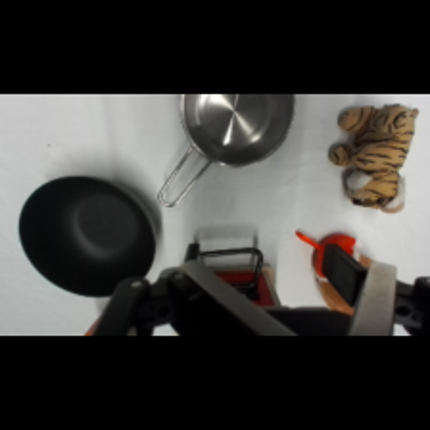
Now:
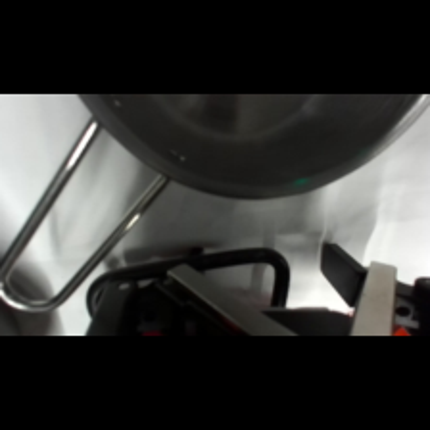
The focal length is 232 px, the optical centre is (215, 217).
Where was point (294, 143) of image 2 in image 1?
[253, 150]
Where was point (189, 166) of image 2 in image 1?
[216, 158]
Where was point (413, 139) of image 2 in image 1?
[309, 146]
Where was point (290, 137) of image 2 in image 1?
[253, 148]
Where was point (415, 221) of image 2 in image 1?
[319, 183]
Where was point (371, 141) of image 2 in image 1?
[271, 148]
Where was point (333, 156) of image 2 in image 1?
[261, 153]
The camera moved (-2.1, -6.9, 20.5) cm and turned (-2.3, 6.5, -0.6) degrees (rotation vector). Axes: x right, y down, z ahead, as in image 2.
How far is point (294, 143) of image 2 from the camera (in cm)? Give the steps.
In image 1: (253, 150)
Lens distortion: small
Corrected for the turn = (253, 150) rotated by (2.3, -6.5, 0.6) degrees = (227, 141)
Disparity in x = 227 − 294 = -67 px
Pixels from centre = 227 − 215 = 12 px
Depth = (focal length × move right − pixels from centre × move ahead) / disparity = (232 × (-2.1) − 12 × 20.5) / (-67) = (-487.2 − 246) / (-67) = -733.2 / (-67) = 10.9 cm
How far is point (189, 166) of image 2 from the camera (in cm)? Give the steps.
In image 1: (216, 158)
Lens distortion: small
Corrected for the turn = (216, 158) rotated by (2.3, -6.5, 0.6) degrees = (190, 147)
Disparity in y = 147 − 166 = -19 px
Pixels from centre = 147 − 217 = -70 px
Depth = (focal length × move down − pixels from centre × move ahead) / disparity = (232 × (-6.9) − (-70) × 20.5) / (-19) = (-1600.8 − (-1435)) / (-19) = -165.8 / (-19) = 8.7 cm
